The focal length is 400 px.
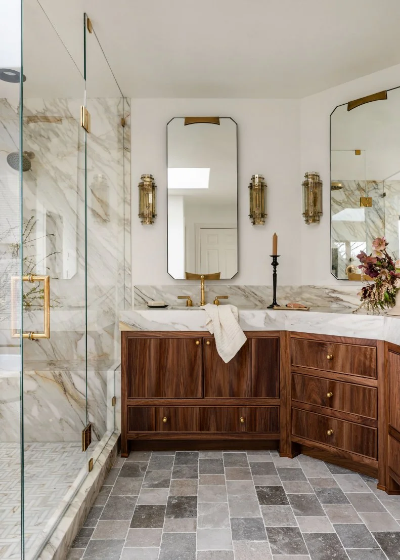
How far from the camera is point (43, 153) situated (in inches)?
59.5

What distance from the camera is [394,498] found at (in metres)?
2.07

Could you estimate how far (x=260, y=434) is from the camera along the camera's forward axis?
258 cm

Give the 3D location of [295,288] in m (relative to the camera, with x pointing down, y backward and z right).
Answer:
(0.07, -3.08, 0.74)

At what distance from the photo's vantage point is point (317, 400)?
244 centimetres

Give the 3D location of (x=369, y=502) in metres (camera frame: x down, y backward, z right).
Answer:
(1.13, -2.03, 0.86)

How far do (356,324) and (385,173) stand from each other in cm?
113

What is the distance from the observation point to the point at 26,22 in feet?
4.43

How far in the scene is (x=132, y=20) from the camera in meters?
2.19

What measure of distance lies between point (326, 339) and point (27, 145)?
189 cm

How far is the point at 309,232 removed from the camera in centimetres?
306

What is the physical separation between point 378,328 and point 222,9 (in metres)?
1.91

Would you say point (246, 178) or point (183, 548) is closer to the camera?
point (183, 548)

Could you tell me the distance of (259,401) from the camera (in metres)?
2.57

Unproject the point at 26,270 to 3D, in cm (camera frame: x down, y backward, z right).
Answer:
(-3, -137, -60)

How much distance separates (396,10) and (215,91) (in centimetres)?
126

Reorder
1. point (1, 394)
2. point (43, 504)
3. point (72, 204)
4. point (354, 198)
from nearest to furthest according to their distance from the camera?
point (1, 394) → point (43, 504) → point (72, 204) → point (354, 198)

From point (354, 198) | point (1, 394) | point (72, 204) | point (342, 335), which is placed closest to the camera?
point (1, 394)

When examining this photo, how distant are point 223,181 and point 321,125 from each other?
0.85 m

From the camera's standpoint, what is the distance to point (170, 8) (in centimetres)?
210

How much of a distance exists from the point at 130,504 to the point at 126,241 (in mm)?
1781

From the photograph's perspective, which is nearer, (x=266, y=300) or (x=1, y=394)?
(x=1, y=394)
